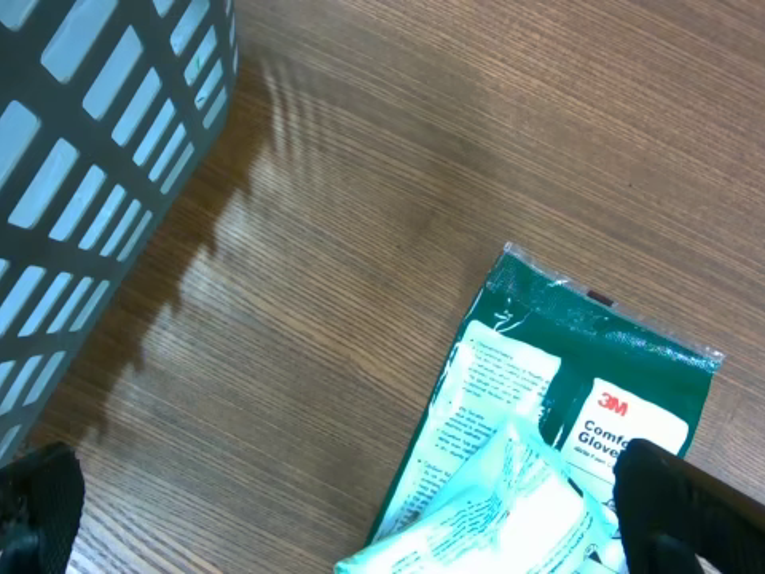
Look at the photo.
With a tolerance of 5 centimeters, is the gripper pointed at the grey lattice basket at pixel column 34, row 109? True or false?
False
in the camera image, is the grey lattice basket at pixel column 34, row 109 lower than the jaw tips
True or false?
False.
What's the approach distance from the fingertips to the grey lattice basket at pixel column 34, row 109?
5.5 centimeters along the approach axis.
